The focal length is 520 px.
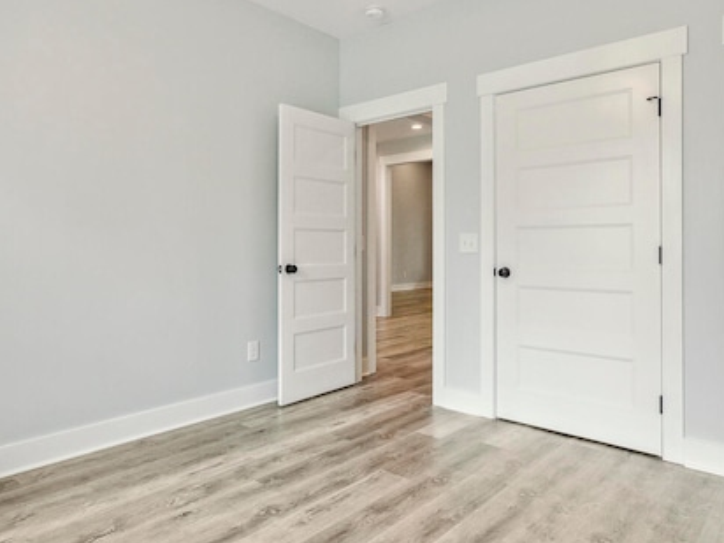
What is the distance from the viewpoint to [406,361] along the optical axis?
4902 millimetres

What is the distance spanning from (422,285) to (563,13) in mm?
8139

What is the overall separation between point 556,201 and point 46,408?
2.91 meters

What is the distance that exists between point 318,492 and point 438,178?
2083 mm

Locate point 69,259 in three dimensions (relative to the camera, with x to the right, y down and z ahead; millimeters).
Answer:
(-1496, -66, 2652)

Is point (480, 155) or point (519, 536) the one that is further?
point (480, 155)

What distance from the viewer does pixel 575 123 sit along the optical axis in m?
2.92

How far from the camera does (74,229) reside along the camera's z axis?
2664 millimetres

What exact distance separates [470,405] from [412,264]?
7.29 metres

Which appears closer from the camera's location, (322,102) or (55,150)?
(55,150)

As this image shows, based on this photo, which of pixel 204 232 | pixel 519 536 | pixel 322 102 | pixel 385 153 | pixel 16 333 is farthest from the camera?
pixel 385 153

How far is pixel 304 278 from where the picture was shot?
11.9ft

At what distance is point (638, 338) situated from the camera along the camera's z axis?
2758 mm

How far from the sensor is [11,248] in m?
2.45

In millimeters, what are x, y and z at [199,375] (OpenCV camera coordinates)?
(-1006, 635, 3262)

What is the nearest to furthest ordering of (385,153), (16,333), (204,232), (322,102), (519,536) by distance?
1. (519,536)
2. (16,333)
3. (204,232)
4. (322,102)
5. (385,153)

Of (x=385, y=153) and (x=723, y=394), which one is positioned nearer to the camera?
(x=723, y=394)

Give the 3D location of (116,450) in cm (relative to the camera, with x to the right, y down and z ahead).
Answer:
(-130, 94, 280)

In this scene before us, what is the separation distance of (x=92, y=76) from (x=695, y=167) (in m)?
3.08

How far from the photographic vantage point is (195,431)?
122 inches

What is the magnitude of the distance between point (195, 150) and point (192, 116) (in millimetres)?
203

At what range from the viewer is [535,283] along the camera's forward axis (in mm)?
3107

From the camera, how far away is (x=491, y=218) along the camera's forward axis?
10.6ft
